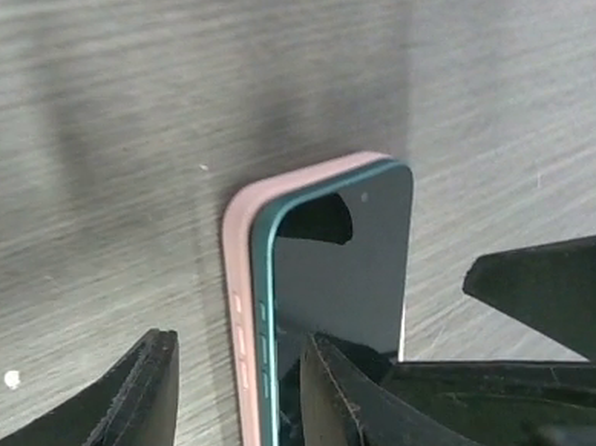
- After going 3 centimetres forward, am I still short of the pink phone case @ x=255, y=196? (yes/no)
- Yes
